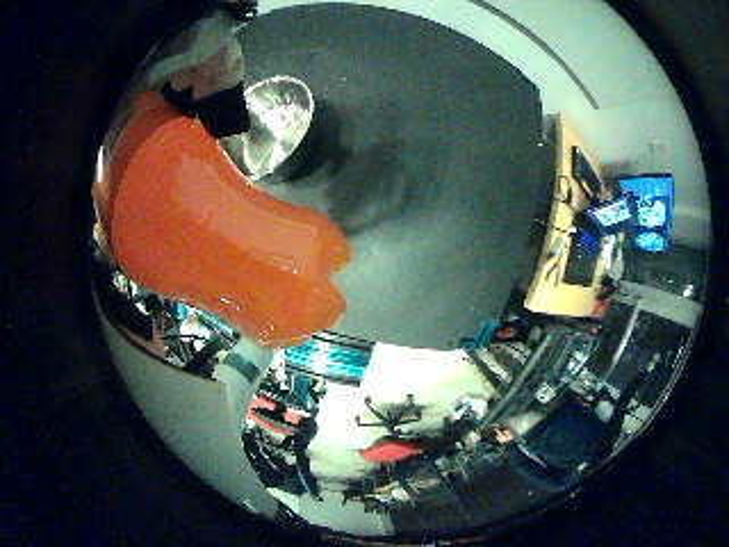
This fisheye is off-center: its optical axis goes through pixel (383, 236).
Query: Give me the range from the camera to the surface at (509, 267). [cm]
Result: 36.0
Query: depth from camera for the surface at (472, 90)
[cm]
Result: 35.1
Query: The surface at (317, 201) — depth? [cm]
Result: 29.0
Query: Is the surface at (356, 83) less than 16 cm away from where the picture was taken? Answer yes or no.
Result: No
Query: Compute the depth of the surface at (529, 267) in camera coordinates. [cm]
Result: 83.8
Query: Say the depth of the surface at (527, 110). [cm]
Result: 38.6
